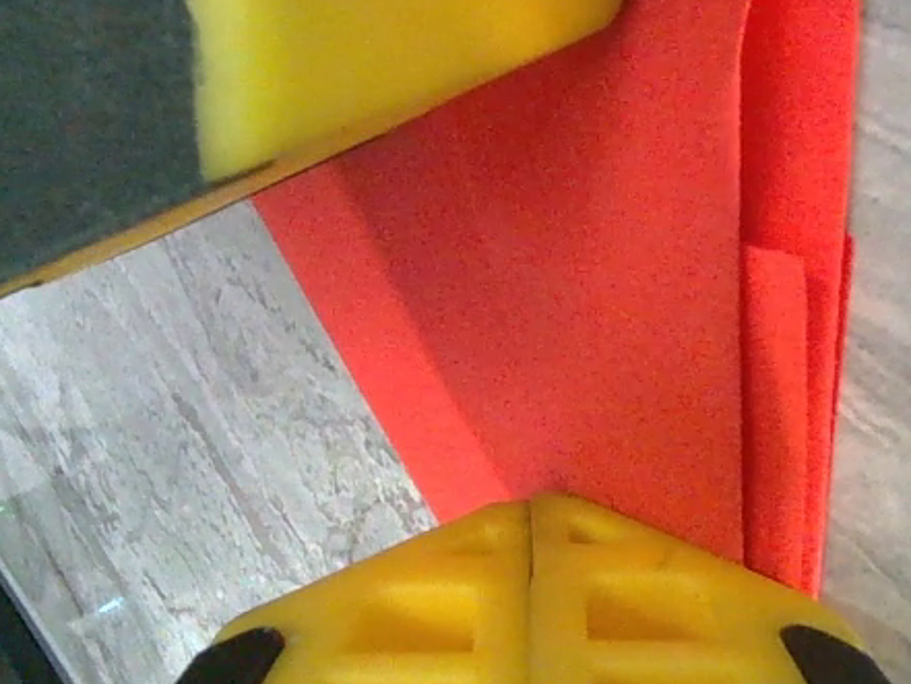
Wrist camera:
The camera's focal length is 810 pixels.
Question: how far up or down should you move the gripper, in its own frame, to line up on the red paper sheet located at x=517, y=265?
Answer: up 3.1cm

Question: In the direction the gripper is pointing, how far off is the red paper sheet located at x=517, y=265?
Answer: ~1.0cm

